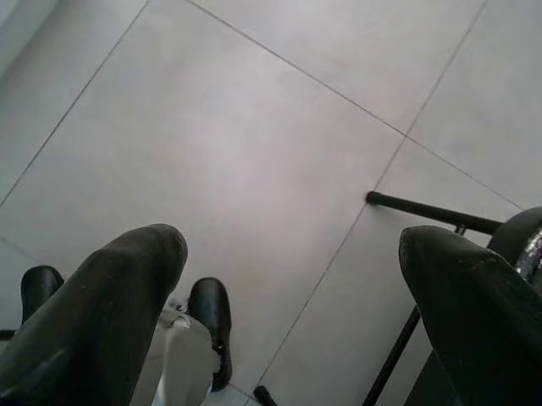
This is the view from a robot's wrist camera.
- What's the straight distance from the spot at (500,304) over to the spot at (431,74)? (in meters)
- Approximately 0.689 meters
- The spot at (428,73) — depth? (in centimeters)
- Approximately 64.5 centimeters
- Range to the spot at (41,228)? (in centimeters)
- Approximately 58.7 centimeters
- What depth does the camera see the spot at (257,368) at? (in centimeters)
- Approximately 60.4 centimeters
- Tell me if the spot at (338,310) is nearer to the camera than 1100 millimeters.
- Yes
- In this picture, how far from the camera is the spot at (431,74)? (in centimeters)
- Approximately 64.5 centimeters
